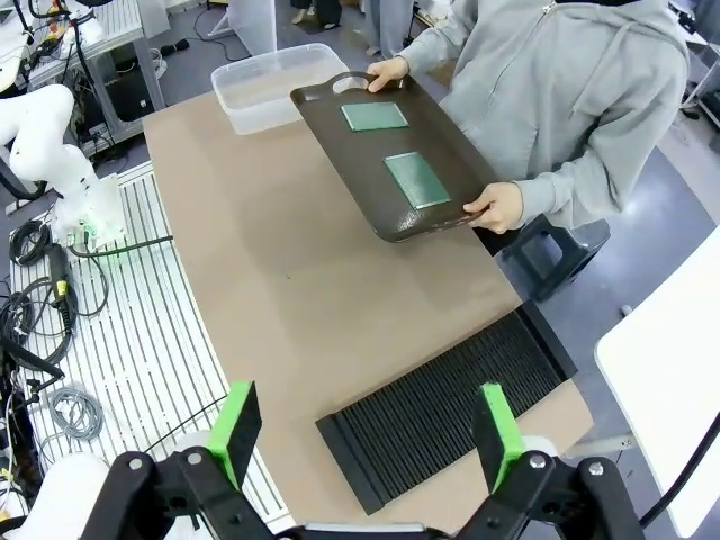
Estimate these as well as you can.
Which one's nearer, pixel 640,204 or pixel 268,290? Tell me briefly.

pixel 268,290

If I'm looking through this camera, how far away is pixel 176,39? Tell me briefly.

Maybe 2430 millimetres.

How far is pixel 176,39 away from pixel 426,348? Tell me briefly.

Looks like 3006 millimetres.

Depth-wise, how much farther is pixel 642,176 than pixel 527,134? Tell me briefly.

Estimated 1616 millimetres.

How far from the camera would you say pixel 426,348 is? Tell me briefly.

738 millimetres.

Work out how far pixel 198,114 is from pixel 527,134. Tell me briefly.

Straight line: 804 millimetres.

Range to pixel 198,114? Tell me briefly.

940 millimetres, roughly.

